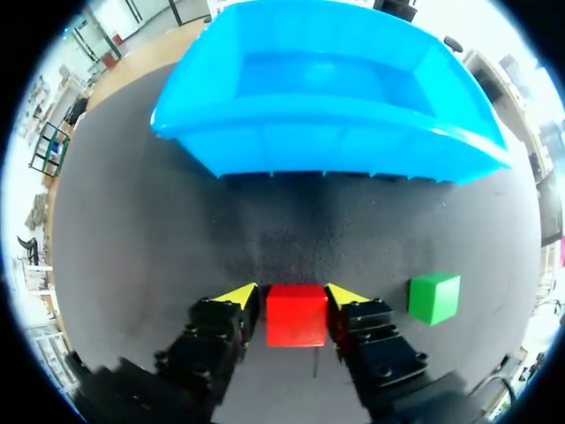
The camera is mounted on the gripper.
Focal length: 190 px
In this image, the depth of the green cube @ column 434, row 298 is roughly 8 centimeters.
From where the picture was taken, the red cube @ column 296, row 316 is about 8 centimeters away.
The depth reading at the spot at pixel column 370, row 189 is 12 centimeters.
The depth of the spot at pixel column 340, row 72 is 14 centimeters.
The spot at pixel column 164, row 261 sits 11 centimeters from the camera.
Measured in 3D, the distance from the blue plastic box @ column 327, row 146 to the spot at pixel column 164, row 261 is 13 centimeters.
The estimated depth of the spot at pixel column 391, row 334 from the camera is 6 centimeters.
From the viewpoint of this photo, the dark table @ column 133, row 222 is 11 centimeters away.
